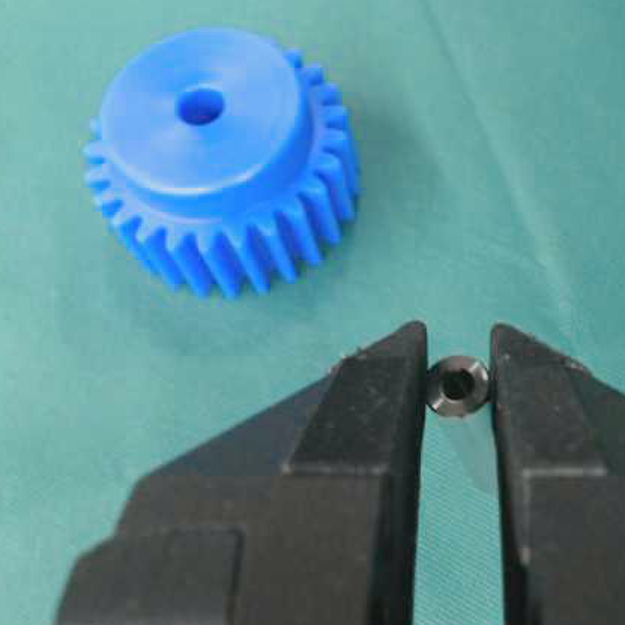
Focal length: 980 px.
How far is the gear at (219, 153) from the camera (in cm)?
28.4
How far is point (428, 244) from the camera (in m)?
0.306
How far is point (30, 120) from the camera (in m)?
0.336
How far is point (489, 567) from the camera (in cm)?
26.2
